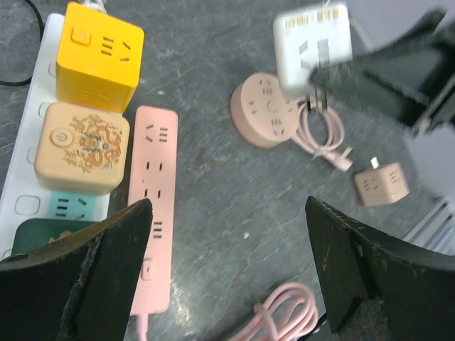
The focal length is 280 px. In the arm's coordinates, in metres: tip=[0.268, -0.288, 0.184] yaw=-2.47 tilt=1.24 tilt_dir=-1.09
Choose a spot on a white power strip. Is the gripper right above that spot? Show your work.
White power strip: pixel (24, 202)
Going straight down, the gripper lands at: (157, 231)
Offset right in the image ~ -0.109 m
Offset up in the image ~ 0.016 m
Image right, in the arm's axes = (cos(yaw), sin(yaw)) = (cos(-2.47), sin(-2.47)) = (-0.783, -0.622)
Image up, in the arm's axes = (-sin(yaw), cos(yaw)) = (0.622, -0.783)
Move = offset right * image right + offset up * image up = -0.109 * (-0.783, -0.622) + 0.016 * (0.622, -0.783) = (0.095, 0.055) m
Target = tip + move = (0.268, -0.288) + (0.095, 0.055) = (0.363, -0.233) m
Distance to move = sqrt(0.095**2 + 0.055**2) = 0.110 m
Lined up (within 0.02 m)? 0.110 >= 0.02, so no
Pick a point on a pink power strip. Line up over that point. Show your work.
Pink power strip: pixel (153, 163)
Going straight down, the gripper lands at: (157, 231)
Offset right in the image ~ -0.010 m
Offset up in the image ~ 0.066 m
Image right, in the arm's axes = (cos(yaw), sin(yaw)) = (cos(-2.47), sin(-2.47)) = (-0.783, -0.622)
Image up, in the arm's axes = (-sin(yaw), cos(yaw)) = (0.622, -0.783)
Move = offset right * image right + offset up * image up = -0.010 * (-0.783, -0.622) + 0.066 * (0.622, -0.783) = (0.049, -0.045) m
Target = tip + move = (0.268, -0.288) + (0.049, -0.045) = (0.317, -0.333) m
Distance to move = sqrt(0.049**2 + (-0.045)**2) = 0.067 m
Lined up before the move (within 0.02 m)? 0.067 >= 0.02, so no
